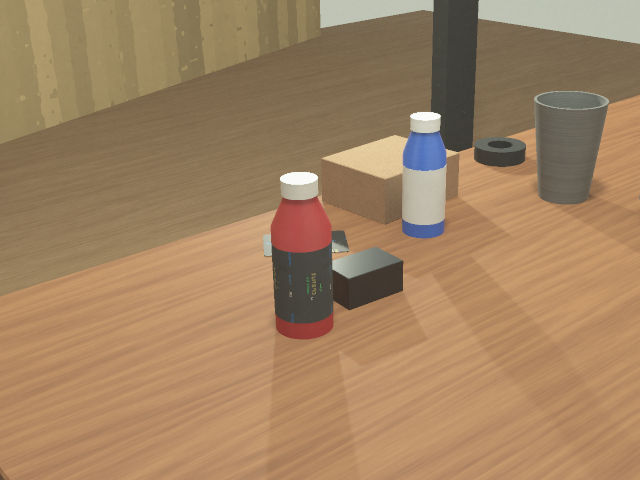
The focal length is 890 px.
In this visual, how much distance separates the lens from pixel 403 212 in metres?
0.930

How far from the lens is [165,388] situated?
2.227 ft

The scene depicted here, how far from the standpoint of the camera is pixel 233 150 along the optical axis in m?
3.899

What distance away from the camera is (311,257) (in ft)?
2.336

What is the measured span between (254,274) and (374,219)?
0.574 feet

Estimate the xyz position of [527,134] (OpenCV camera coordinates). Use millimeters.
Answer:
(288, -147, 1242)

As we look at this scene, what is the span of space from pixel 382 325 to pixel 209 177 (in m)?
2.888

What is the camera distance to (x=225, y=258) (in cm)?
89.2

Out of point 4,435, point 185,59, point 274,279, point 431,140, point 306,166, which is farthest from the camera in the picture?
point 185,59

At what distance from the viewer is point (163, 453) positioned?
23.84 inches

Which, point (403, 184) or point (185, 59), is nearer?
point (403, 184)

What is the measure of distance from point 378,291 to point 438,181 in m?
0.163

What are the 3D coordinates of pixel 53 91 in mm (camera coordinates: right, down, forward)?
(-1279, -713, 4290)

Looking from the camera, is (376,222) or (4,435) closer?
(4,435)

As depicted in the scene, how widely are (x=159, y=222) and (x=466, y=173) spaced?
2.193 m

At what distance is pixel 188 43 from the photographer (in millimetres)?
5058

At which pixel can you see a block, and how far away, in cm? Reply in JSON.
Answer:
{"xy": [366, 277], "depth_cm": 78.4}

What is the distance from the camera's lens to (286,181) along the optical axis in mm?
704
